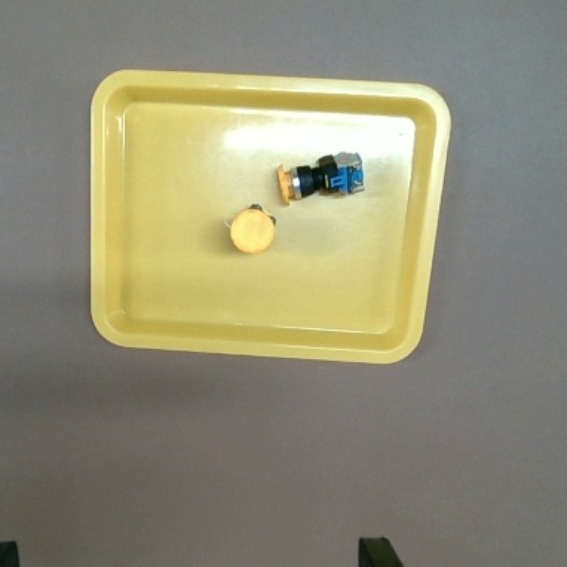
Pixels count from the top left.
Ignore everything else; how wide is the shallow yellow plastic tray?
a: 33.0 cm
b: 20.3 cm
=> a
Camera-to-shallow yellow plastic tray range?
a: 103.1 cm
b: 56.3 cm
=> b
